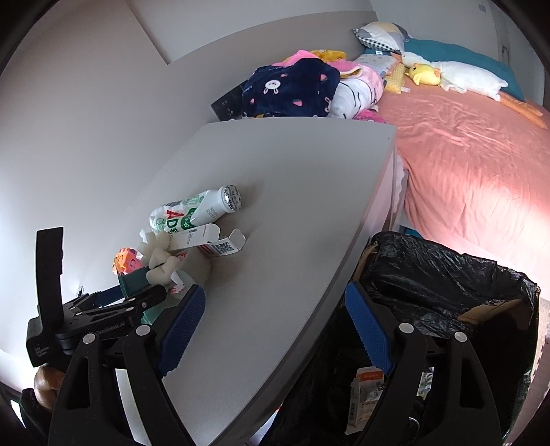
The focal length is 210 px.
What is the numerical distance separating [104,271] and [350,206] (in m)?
0.465

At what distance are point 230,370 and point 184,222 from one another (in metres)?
0.171

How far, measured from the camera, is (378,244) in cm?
26.2

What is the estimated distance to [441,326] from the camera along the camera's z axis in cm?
29.5

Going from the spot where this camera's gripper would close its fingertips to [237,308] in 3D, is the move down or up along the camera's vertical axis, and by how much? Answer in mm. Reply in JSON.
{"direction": "down", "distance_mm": 37}

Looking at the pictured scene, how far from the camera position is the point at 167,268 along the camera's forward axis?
0.193m

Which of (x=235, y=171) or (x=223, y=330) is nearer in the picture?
(x=223, y=330)

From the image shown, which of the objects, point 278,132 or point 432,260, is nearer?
point 432,260

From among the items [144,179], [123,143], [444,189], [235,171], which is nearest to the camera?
[235,171]

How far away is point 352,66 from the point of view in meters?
0.553

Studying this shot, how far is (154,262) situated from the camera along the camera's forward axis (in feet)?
0.646

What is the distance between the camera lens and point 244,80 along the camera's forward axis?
0.558 metres

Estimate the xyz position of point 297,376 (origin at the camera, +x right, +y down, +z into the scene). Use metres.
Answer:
(0.026, 0.174, 0.205)

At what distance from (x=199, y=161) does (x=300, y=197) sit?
0.257 metres

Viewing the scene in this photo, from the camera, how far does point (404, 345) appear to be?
2.37 inches

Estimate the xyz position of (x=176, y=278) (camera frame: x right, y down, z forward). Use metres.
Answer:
(-0.100, 0.048, 0.192)

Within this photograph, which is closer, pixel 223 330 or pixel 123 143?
pixel 223 330

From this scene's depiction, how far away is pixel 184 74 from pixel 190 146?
21.6 centimetres

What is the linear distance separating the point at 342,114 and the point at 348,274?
508 millimetres

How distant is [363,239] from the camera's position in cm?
22.7

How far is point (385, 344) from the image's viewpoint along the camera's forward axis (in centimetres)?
6.5

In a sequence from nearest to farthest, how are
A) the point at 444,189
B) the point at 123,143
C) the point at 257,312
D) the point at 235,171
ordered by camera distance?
the point at 257,312
the point at 235,171
the point at 123,143
the point at 444,189

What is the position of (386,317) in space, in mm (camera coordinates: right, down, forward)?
(49, 38, 77)

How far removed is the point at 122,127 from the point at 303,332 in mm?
537

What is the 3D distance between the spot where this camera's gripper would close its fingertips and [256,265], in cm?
8.1

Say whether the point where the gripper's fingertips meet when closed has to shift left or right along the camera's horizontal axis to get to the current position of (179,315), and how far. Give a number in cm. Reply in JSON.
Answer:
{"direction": "left", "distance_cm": 4.5}

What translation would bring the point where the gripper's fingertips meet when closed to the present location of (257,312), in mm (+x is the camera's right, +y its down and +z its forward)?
(-18, 37, 50)
